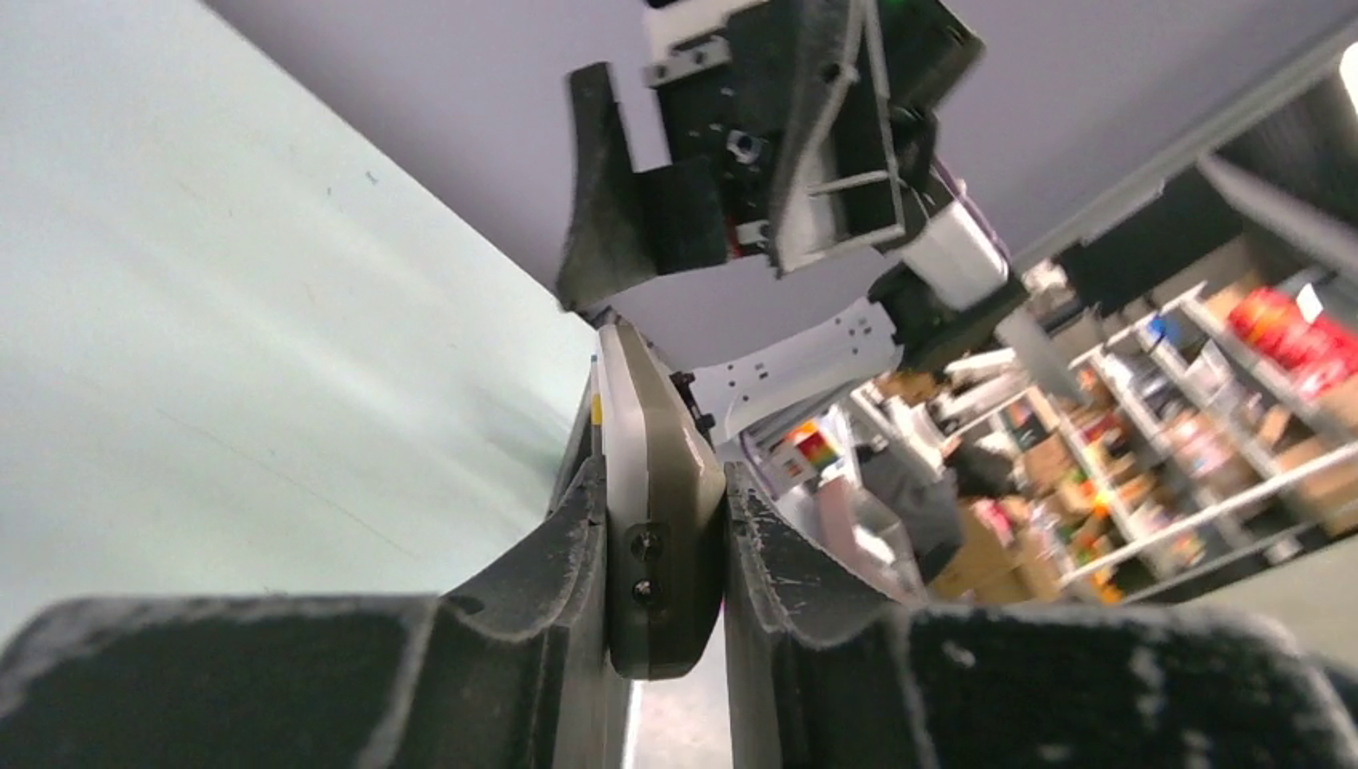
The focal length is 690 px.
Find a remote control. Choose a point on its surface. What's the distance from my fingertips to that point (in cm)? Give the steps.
Where the fingertips would meet: pixel (676, 474), depth ≈ 14.9 cm
Remote control: pixel (657, 467), depth ≈ 10.9 cm
Ahead = object depth - fingertip depth = 10.9 - 14.9 = -4.0 cm
Right of the fingertips ≈ -0.3 cm
Down from the fingertips ≈ -0.6 cm
Total distance = sqrt(ahead^2 + right^2 + down^2) = sqrt((-4.0)^2 + (-0.3)^2 + (-0.6)^2) = 4.1 cm
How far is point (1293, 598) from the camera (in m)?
3.280
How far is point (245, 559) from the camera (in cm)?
42.1
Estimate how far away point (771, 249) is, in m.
0.222
